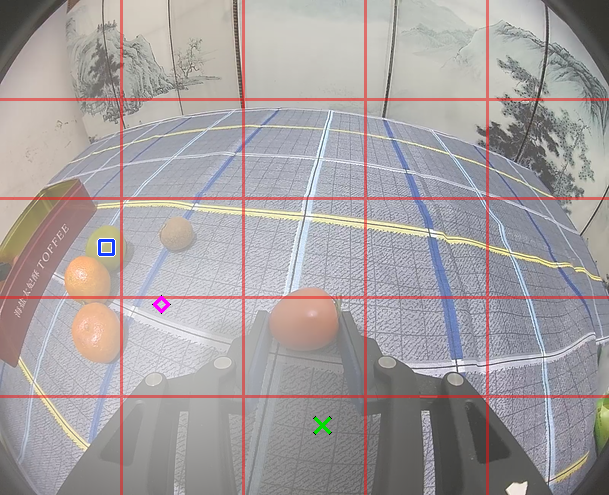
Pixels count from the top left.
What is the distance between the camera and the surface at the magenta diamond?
13.4 cm
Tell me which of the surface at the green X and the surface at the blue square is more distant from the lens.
the surface at the blue square
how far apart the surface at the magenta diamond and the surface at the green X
12.2 cm
